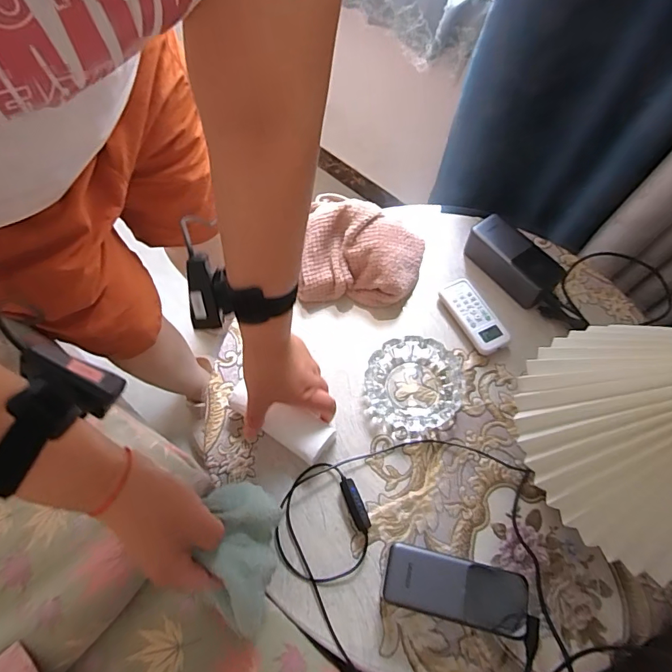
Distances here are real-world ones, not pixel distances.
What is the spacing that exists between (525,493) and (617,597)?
124 millimetres

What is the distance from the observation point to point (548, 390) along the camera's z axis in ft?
1.276

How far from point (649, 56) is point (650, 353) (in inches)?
17.64

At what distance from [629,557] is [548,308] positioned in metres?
0.341

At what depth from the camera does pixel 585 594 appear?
0.449 metres

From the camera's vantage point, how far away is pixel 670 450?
300mm

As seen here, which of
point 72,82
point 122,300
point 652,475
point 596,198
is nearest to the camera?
point 72,82

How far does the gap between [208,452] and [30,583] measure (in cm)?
19.7

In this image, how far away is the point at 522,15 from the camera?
0.562m

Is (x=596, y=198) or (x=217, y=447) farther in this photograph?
(x=596, y=198)

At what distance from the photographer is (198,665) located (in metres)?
0.401

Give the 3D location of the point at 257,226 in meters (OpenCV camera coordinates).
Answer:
(-0.057, -0.080, 0.323)

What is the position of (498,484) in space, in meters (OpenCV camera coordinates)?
(0.184, 0.168, 0.500)

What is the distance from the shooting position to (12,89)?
0.624ft

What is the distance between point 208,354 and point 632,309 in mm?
885

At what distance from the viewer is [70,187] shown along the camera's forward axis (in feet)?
1.435

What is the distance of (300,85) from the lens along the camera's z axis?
10.57 inches

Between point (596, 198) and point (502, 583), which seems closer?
point (502, 583)

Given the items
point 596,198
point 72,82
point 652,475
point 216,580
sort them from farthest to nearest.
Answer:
point 596,198, point 216,580, point 652,475, point 72,82

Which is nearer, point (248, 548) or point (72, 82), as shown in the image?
point (72, 82)

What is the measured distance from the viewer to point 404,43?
814mm

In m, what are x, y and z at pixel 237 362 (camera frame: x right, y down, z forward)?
(-0.130, 0.035, 0.578)

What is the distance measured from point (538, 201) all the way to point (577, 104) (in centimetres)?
16.8
